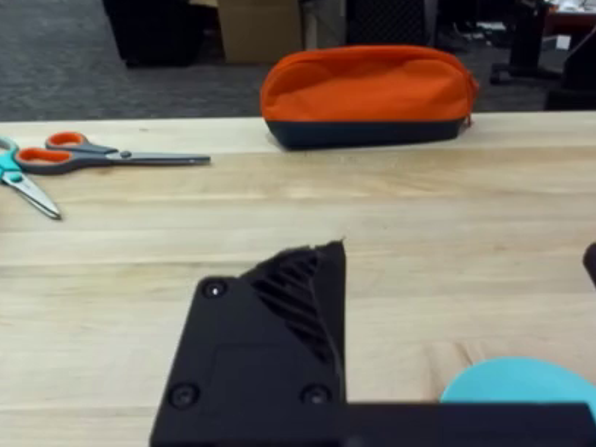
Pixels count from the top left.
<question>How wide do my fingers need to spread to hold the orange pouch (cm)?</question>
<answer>11</answer>
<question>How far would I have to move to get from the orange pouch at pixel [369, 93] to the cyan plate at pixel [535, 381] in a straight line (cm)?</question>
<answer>35</answer>
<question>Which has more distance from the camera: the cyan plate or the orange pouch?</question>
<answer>orange pouch</answer>
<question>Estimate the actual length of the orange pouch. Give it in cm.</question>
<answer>24</answer>
